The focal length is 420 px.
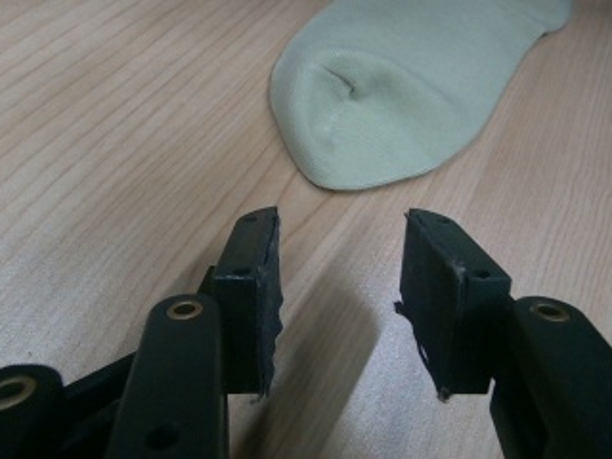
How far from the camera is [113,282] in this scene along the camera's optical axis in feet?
0.344

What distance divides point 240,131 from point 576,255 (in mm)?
122

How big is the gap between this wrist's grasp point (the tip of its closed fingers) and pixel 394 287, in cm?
2.1

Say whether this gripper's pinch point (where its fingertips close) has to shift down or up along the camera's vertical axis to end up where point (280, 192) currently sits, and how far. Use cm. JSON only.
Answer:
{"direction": "up", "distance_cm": 1.9}

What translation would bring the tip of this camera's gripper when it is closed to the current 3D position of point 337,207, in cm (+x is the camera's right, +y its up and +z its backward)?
(0.1, 1.4, -1.6)

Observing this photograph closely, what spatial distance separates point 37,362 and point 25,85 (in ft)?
0.273

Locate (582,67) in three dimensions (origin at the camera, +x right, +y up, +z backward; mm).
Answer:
(130, 76, -194)

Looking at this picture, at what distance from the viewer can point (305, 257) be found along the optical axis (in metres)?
0.120

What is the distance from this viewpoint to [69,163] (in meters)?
0.116

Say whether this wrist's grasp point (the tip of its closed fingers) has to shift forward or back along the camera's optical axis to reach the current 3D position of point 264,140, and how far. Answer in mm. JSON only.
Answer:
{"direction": "forward", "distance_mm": 21}

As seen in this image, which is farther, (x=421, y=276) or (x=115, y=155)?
(x=115, y=155)

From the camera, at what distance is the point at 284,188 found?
128mm

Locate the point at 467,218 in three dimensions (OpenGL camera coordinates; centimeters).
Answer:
(5.4, 0.4, -13.9)

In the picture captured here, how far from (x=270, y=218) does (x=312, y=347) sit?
0.126 feet

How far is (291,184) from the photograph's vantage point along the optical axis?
0.129 meters

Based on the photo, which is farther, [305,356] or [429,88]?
[429,88]

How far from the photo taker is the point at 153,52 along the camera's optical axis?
5.52 inches

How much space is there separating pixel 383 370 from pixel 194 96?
0.102 meters

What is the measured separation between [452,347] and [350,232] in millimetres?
58

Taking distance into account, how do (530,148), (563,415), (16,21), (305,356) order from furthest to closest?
(530,148)
(16,21)
(305,356)
(563,415)

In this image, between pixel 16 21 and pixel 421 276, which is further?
pixel 16 21

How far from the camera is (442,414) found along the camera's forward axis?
108 mm

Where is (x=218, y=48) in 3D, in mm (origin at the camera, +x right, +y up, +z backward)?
(-31, 65, -148)

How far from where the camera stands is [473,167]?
150 millimetres

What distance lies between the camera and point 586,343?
60 mm

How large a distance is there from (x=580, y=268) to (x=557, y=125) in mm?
65

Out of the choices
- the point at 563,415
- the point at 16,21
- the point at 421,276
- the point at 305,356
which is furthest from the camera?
the point at 16,21
